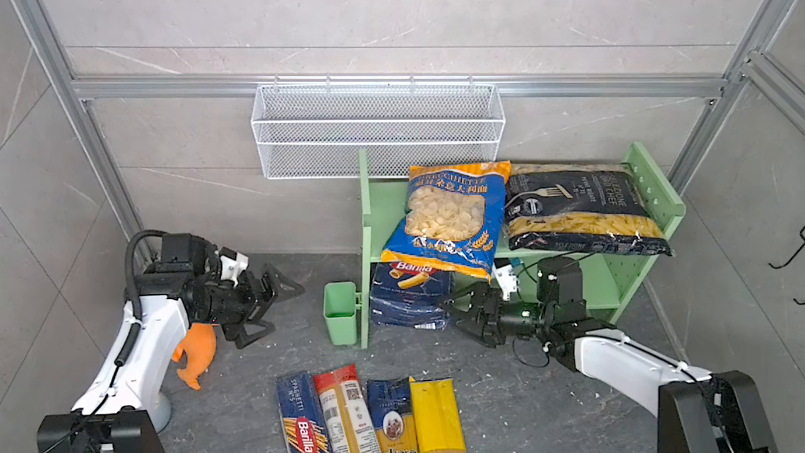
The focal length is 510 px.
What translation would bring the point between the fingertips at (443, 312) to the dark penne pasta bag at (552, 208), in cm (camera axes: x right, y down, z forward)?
17.0, -17.0, -4.6
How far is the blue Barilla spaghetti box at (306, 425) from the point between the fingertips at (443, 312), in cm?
31.1
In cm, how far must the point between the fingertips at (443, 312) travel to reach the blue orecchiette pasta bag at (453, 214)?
16.9
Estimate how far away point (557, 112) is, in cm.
98.9
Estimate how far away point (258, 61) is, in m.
0.907
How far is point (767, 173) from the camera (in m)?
0.871
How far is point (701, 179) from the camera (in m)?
1.055
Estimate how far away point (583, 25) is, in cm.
86.4
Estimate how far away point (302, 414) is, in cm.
92.6
